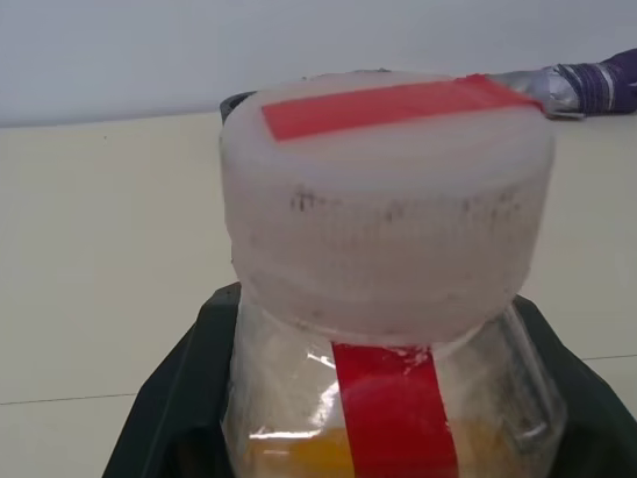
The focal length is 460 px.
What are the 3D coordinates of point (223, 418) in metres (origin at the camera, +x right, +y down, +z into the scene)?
(-0.013, 0.024, 0.060)

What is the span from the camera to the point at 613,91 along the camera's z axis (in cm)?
41.3

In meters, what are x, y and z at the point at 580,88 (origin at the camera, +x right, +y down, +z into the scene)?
(0.236, -0.135, 0.414)

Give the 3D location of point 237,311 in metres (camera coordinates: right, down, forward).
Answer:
(-0.012, 0.011, 0.071)

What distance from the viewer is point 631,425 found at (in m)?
0.065

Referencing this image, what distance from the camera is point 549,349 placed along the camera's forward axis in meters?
0.070

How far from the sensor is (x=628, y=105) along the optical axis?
0.421 meters

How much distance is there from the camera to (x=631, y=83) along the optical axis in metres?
0.410

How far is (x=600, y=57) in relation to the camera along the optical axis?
1.633 feet

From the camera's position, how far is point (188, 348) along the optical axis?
0.222 feet

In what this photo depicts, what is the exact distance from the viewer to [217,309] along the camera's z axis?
7.2 cm

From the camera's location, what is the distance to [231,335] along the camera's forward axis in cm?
6.9

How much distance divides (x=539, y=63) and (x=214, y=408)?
1.786ft
